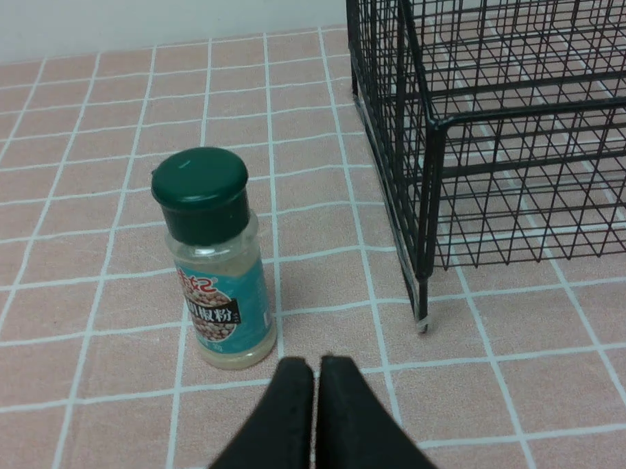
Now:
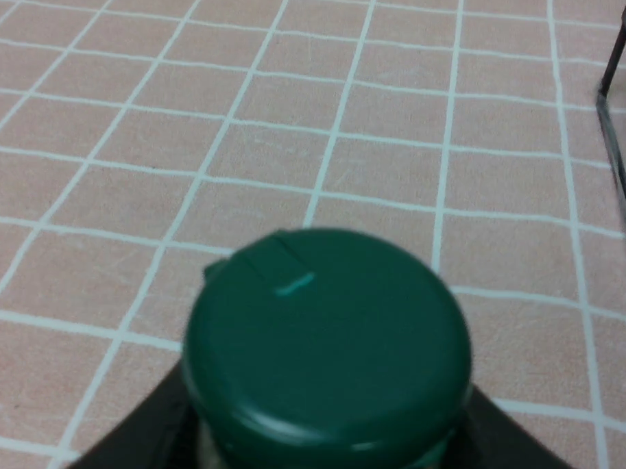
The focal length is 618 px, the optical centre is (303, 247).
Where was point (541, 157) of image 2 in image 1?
[325, 136]
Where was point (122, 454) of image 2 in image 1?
on the gripper
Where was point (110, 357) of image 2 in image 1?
[100, 288]
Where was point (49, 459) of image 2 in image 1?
[83, 337]
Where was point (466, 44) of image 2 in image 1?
[273, 82]
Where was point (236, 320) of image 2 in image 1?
[162, 177]
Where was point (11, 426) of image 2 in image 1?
[56, 329]
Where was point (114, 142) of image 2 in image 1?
[62, 185]
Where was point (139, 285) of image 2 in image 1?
[104, 252]
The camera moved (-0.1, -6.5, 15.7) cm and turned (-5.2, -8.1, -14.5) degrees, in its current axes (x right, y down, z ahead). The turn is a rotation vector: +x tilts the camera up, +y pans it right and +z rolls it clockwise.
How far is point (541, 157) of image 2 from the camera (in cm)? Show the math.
Same point in image 1: (325, 136)
Lens distortion: small
Corrected for the turn = (325, 136) rotated by (5.2, 8.1, 14.5) degrees = (450, 96)
Disparity in x = 450 - 541 = -91 px
Pixels from centre = 450 - 303 = 147 px
Depth = (focal length · move right - pixels from centre · move ahead) / disparity = (618 · (-0.1) - 147 · 15.7) / (-91) = (-61.8 - 2307.9) / (-91) = -2369.7 / (-91) = 26.0 cm
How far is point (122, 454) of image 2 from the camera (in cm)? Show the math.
Same point in image 1: it moves with the camera, so can't triangulate
Estimated depth ≈ 8.1 cm
